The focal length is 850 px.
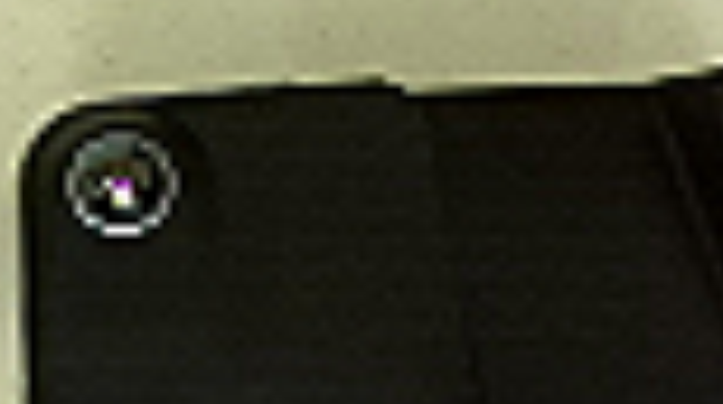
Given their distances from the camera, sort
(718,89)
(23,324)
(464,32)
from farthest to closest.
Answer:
1. (464,32)
2. (718,89)
3. (23,324)

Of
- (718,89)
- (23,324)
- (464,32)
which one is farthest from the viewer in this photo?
(464,32)

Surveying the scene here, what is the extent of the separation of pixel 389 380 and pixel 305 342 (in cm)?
4.8

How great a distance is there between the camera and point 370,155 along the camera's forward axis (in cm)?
48.2

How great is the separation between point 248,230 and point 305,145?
59 mm

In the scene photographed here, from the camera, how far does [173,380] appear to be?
1.411 feet

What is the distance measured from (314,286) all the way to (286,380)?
5.2 centimetres

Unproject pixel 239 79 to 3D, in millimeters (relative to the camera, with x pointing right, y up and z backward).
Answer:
(-111, 111, -778)

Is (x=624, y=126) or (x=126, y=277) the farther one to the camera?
(x=624, y=126)

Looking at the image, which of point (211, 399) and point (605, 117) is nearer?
point (211, 399)

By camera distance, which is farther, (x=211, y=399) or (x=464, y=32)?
(x=464, y=32)

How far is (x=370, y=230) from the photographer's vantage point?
1.537 ft

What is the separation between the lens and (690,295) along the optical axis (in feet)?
1.716

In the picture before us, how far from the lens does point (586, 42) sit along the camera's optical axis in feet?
2.855

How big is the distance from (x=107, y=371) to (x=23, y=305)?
0.180ft

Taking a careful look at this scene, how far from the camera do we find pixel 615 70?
2.853 ft

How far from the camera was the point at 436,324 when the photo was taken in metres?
0.454

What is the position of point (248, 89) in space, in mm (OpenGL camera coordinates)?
(-64, 64, -483)

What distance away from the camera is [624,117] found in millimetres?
571

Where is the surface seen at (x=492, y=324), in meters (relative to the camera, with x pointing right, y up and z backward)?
(0.076, -0.071, -0.492)

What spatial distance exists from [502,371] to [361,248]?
10.8cm

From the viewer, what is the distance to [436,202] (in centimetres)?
47.8

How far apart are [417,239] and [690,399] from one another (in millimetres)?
188
